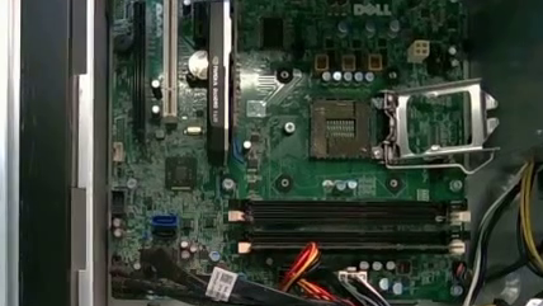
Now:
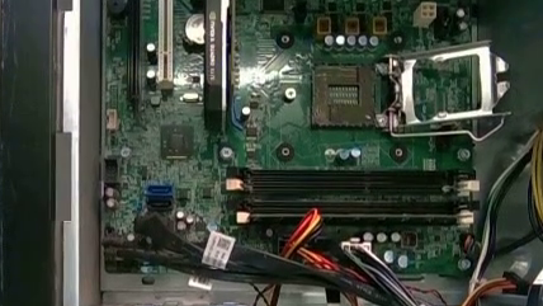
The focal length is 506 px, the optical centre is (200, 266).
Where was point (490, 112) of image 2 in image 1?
[480, 147]
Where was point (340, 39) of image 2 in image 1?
[337, 75]
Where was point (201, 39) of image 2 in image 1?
[204, 76]
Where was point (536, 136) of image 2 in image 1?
[524, 169]
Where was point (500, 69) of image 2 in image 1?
[490, 106]
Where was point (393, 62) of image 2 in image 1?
[388, 97]
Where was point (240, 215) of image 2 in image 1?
[241, 245]
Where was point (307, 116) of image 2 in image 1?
[306, 148]
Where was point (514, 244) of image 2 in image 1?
[505, 270]
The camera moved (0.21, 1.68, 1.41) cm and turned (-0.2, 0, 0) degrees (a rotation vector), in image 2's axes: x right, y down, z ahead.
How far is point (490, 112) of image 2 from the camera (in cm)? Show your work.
Same point in image 1: (480, 147)
Lens distortion: small
Without the rotation = (480, 147) rotated by (0.2, 0, 0) degrees = (480, 145)
Disparity in y = 145 - 112 = 33 px
Pixels from centre = 145 - 266 = -121 px
Depth = (focal length · move down - pixels from centre · move ahead) / disparity = (506 · 1.68 - (-121) · 1.41) / 33 = (850.08 - (-170.61)) / 33 = 1020.69 / 33 = 30.9 cm
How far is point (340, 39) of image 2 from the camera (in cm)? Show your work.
Same point in image 1: (337, 75)
Lens distortion: small
Without the rotation = (337, 75) rotated by (0.2, 0, 0) degrees = (337, 73)
Disparity in y = 73 - 39 = 34 px
Pixels from centre = 73 - 266 = -193 px
Depth = (focal length · move down - pixels from centre · move ahead) / disparity = (506 · 1.68 - (-193) · 1.41) / 34 = (850.08 - (-272.13)) / 34 = 1122.21 / 34 = 33.0 cm
